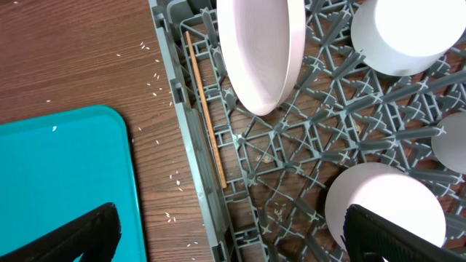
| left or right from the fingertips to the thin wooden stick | left |
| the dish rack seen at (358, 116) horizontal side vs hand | right |
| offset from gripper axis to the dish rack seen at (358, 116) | 17.6cm to the right / 4.7cm down |
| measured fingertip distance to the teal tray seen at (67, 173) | 38.3cm |
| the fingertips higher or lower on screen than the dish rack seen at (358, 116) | lower |
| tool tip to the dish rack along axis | 23.6cm |
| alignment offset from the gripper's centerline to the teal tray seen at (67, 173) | 26.3cm to the left / 14.7cm down |
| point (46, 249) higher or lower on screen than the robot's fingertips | lower |
